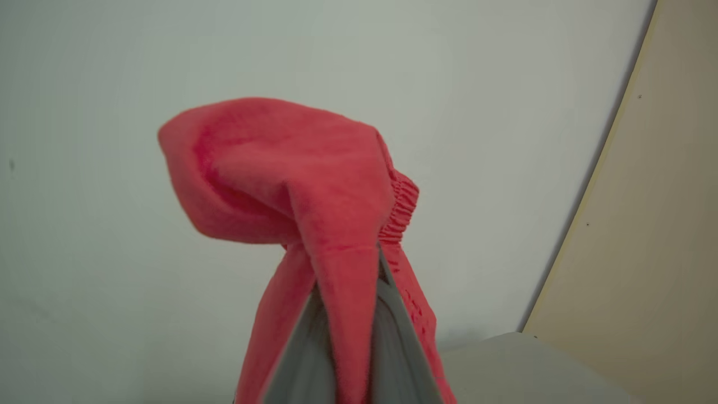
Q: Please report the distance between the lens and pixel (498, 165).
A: approx. 59.7 centimetres
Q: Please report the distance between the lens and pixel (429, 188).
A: approx. 51.7 centimetres
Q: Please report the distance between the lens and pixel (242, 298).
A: approx. 40.5 centimetres
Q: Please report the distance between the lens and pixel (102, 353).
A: approx. 33.4 centimetres
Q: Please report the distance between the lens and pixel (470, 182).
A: approx. 56.8 centimetres
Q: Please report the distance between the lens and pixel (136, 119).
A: approx. 27.8 centimetres
